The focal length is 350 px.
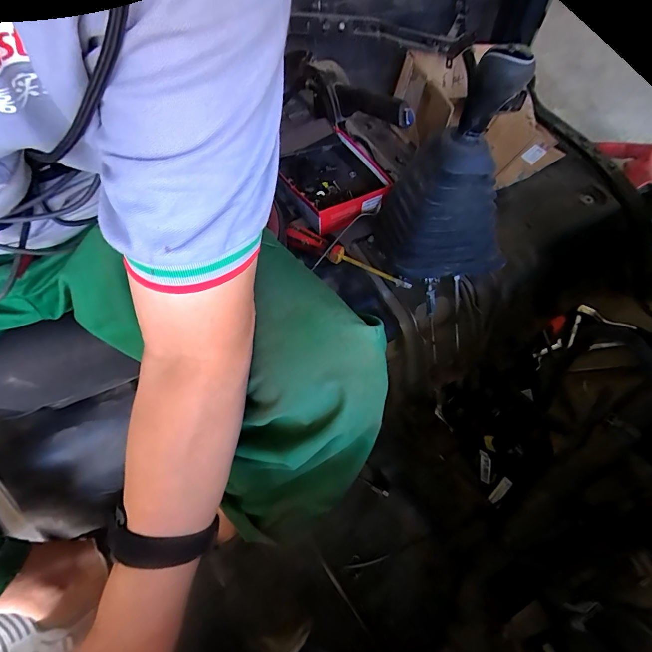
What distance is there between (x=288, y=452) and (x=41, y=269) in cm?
30.1

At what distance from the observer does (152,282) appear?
0.196m

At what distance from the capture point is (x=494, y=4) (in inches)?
37.68

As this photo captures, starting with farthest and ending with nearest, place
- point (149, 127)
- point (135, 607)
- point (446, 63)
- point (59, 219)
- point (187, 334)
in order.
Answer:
point (446, 63) > point (59, 219) > point (135, 607) > point (187, 334) > point (149, 127)

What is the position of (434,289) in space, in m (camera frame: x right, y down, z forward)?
(0.150, -0.051, 0.484)

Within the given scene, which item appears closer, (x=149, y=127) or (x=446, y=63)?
(x=149, y=127)

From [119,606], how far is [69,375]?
260 millimetres

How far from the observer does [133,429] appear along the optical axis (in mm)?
252

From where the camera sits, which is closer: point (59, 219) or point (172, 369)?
point (172, 369)

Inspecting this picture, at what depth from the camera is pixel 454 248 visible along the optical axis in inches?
17.84

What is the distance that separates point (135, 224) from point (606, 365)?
2.935 feet

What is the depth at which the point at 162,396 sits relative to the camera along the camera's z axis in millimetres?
234

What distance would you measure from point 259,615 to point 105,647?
0.920 feet

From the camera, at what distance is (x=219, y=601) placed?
50.1cm

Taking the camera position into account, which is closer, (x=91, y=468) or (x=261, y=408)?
(x=261, y=408)

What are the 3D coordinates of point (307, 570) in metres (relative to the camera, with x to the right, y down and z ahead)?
(-0.029, 0.379, 0.543)

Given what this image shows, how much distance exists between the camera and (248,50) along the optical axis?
0.150 m

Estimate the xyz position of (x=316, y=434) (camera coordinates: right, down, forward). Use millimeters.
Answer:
(-7, 76, 245)

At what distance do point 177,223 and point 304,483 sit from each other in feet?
0.867

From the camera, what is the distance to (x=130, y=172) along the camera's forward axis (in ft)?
0.542

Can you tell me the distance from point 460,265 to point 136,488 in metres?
0.432

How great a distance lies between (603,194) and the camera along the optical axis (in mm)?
809

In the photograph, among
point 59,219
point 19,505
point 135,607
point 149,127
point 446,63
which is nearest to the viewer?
point 149,127
